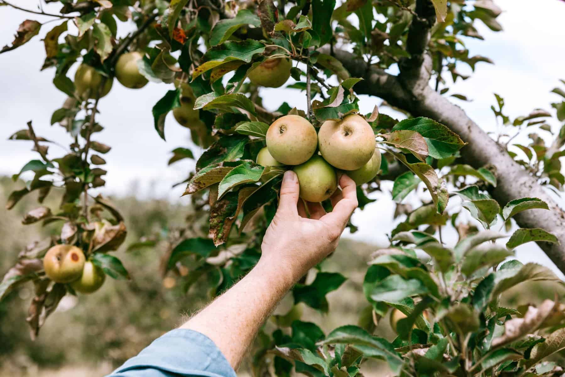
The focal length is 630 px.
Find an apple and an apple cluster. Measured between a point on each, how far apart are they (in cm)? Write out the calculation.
Apple: pixel (347, 142), depth ≈ 71.4 cm
Apple cluster: pixel (322, 152), depth ≈ 74.8 cm
Gap in the image plane ≈ 2.8 cm
Depth gap = 74.8 - 71.4 = 3.4 cm
Straight-line distance = √(gap in the image plane² + depth gap²) = √(2.8² + 3.4²) = 4.4 cm
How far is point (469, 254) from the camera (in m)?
0.566
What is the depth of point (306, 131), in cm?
73.4
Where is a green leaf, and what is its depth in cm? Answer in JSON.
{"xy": [433, 136], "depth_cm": 77.4}
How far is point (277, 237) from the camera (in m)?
0.755
